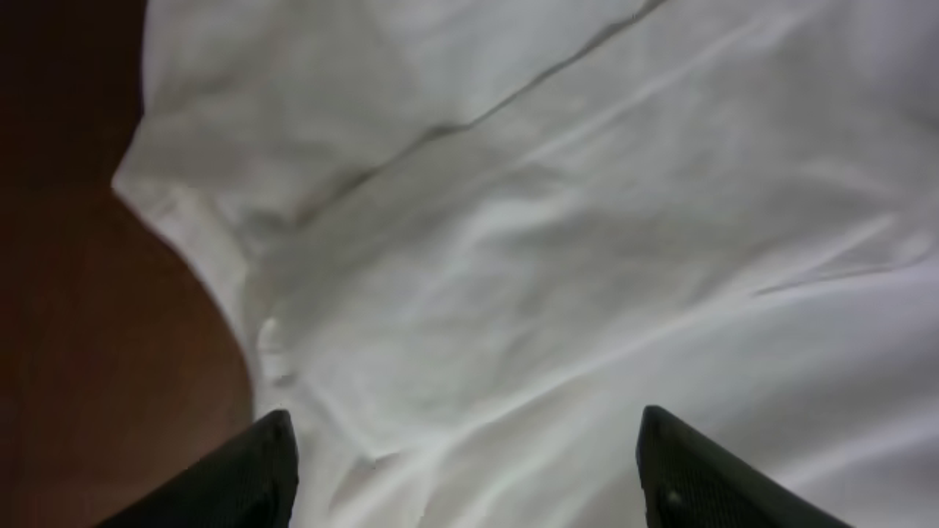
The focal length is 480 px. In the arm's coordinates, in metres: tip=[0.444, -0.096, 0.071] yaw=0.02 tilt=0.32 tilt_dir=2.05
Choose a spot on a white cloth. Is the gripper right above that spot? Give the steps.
White cloth: pixel (501, 264)
Going straight down, the gripper lands at: (501, 323)
Gap right in the picture ≈ -0.001 m
Gap up in the picture ≈ 0.021 m
Picture right, in the arm's axes = (cos(yaw), sin(yaw)) = (cos(0.02), sin(0.02)) = (1.000, 0.020)
Picture up, in the arm's axes = (-sin(yaw), cos(yaw)) = (-0.020, 1.000)
Move = gap right × picture right + gap up × picture up = -0.001 × (1.000, 0.020) + 0.021 × (-0.020, 1.000) = (-0.001, 0.021) m
New position = tip + move = (0.444, -0.096) + (-0.001, 0.021) = (0.443, -0.075) m
Length of the move = √((-0.001)² + 0.021²) = 0.021 m
Lined up (within 0.02 m)? 0.021 ≥ 0.02, so no
